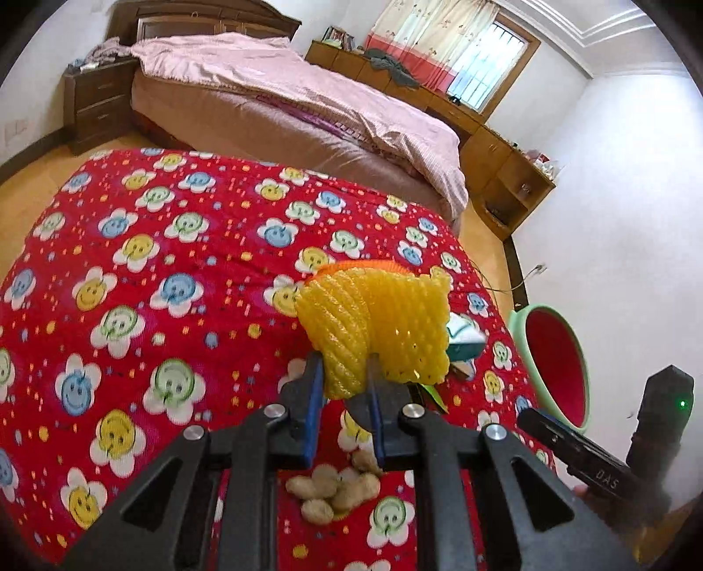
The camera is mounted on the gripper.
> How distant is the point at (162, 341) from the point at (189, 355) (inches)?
0.8 in.
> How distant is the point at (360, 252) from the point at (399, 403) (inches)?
8.3 in.
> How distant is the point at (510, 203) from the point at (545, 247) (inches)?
36.5 in.
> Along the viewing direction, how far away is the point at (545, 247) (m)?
1.590 m.
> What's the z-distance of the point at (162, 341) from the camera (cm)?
14.0 cm.
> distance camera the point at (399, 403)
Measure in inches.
3.3 in.
